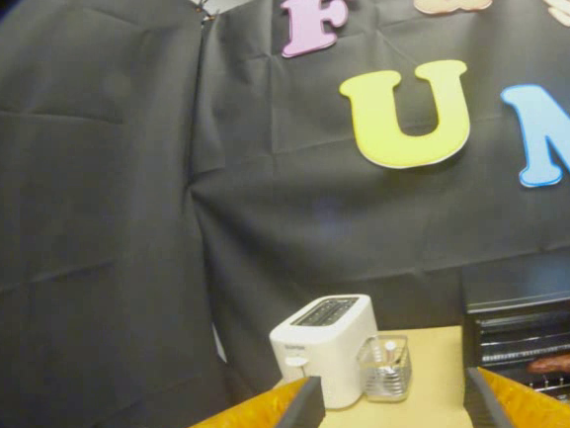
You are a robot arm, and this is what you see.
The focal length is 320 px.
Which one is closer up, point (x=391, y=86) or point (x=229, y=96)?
Point (x=391, y=86)

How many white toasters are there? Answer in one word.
One

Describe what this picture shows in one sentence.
A gripper with orange and dark fingers faces a tan surface holding a white toaster, a small wire basket and a black oven, in front of black cloth decorated with colorful letters.

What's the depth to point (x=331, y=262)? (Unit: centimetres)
About 82.9 cm

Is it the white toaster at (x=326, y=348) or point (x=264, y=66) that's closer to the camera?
The white toaster at (x=326, y=348)

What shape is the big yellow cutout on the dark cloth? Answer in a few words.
The letter U

